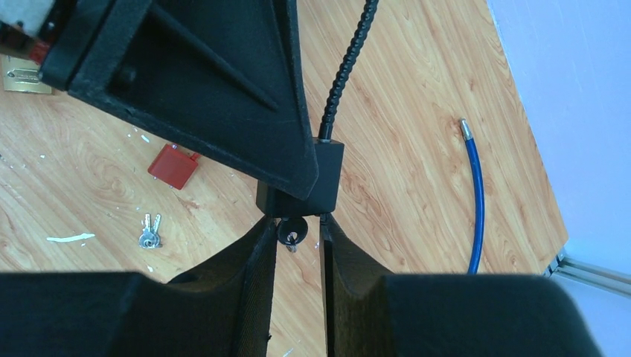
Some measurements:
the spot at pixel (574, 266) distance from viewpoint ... 0.65 metres
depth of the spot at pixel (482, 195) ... 0.50 metres
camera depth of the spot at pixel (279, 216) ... 0.13 metres
